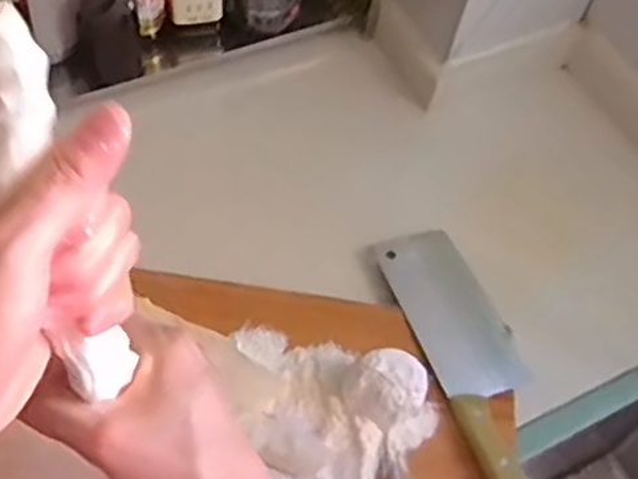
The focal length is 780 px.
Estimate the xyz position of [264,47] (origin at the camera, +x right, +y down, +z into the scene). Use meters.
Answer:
(-0.061, -0.216, 0.865)

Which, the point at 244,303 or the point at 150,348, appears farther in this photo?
the point at 244,303

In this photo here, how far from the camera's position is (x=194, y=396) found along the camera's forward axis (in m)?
0.38

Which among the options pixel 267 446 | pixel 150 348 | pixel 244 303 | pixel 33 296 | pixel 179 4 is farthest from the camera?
pixel 179 4

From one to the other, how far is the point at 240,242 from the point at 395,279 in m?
0.38

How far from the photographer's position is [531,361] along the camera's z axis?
2.821 ft

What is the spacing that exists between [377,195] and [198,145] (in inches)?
9.67

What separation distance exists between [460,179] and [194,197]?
1.173 ft

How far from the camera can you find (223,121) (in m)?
1.02

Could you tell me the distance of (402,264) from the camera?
758 millimetres

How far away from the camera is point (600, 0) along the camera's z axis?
86.0 centimetres

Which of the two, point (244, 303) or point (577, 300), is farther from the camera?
point (577, 300)

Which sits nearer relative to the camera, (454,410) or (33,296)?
(33,296)

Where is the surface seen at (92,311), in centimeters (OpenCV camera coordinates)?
(-9.3, 2.9, 32.1)

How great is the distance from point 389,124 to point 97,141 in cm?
73.7

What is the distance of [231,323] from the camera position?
683mm

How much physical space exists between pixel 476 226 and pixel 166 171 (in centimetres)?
41.0

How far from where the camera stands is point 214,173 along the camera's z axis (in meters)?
1.05

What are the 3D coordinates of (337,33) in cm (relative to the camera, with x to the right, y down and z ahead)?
(2.2, -24.4, 91.5)

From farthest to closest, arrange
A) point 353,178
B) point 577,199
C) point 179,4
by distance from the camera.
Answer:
point 353,178 > point 577,199 > point 179,4

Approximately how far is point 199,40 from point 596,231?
1.586ft

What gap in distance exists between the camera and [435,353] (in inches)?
28.18

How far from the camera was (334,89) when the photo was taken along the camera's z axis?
96.9cm
